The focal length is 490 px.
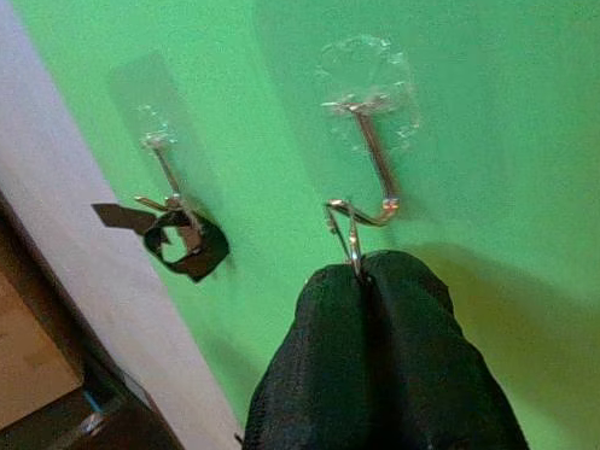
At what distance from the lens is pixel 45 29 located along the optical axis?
208 mm

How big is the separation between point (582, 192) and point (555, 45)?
22mm

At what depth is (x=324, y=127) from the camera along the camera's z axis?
10.8 centimetres

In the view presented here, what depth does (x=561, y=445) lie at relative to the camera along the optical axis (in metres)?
0.10

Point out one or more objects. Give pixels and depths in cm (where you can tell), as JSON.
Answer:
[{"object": "wall hook", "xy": [376, 157], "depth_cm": 9.9}, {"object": "key ring", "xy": [343, 227]}]

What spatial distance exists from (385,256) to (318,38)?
0.150 ft

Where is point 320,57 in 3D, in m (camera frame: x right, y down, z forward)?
(0.004, -0.034, 0.099)

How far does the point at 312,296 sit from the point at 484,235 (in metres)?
0.03

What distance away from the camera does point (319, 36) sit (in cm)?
9.7

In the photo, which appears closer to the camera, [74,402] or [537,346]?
[537,346]

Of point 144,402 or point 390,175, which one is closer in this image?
point 390,175

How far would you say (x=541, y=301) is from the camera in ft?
0.29

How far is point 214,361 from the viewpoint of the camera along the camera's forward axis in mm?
287

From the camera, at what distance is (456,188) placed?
3.53 inches

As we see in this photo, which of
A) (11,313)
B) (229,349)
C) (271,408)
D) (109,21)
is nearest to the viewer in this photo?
(271,408)

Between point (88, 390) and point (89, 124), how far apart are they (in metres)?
0.52

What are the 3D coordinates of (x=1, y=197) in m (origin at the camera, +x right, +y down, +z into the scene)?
(-0.357, -0.033, 0.602)

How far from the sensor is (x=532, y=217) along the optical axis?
81mm
